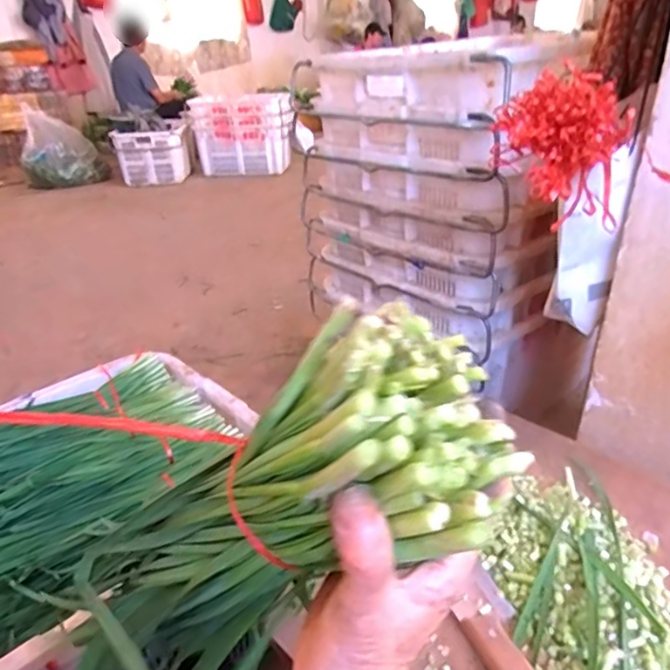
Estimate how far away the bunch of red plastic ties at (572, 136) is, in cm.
60.9
